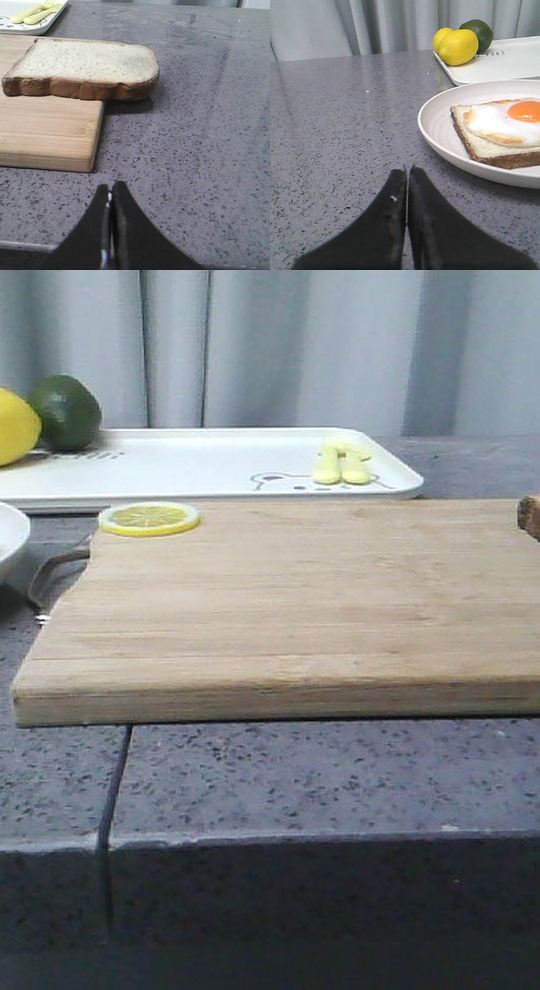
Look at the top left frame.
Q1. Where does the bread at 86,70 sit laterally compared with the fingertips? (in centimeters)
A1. left 2.5 cm

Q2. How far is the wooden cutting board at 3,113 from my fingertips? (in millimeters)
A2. 148 mm

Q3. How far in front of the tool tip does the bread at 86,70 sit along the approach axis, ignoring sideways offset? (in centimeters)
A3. 16.2 cm

